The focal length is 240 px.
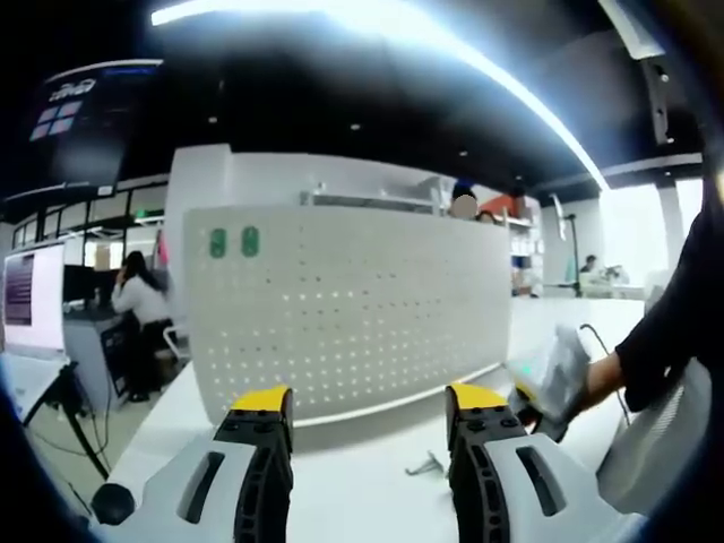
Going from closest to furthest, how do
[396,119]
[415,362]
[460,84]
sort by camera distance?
[415,362]
[460,84]
[396,119]

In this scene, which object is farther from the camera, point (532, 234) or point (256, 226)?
point (532, 234)

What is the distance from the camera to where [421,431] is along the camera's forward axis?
33.0cm

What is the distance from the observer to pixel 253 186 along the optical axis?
2.48 metres

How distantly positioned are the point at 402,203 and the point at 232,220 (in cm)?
252.1

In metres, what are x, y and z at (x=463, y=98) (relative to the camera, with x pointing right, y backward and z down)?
(1.042, -1.904, -1.900)

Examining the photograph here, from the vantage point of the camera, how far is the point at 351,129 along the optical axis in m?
2.38

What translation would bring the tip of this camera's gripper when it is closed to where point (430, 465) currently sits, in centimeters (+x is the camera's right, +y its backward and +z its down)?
(9.0, -11.8, 20.7)

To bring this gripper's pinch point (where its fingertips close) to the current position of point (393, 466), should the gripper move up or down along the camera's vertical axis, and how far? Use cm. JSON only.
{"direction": "down", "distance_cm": 20.9}

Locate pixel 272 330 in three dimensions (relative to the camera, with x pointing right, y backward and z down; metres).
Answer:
(-0.143, -0.340, 0.083)

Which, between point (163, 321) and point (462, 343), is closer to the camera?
point (462, 343)

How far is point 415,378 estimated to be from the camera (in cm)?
43.9

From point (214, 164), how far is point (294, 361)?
280.9 cm

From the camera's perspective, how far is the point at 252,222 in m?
0.32

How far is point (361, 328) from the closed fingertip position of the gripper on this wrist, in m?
0.27

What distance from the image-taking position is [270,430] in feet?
0.22

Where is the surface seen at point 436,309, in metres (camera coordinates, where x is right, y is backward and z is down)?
(0.137, -0.454, 0.065)

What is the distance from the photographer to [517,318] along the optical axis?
104.2 cm

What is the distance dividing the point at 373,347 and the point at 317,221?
23.1cm

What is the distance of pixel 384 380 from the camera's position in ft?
1.35

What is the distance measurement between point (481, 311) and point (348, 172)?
2846 mm

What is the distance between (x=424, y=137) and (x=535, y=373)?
309.1 centimetres

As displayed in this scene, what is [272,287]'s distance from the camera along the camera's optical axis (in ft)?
1.11

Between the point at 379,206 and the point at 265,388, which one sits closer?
the point at 265,388

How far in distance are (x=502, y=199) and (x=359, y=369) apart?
480.9cm

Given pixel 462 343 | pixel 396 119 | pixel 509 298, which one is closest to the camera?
pixel 462 343

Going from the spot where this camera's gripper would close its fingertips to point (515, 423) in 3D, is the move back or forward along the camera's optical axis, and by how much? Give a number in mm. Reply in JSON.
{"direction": "back", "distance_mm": 63}
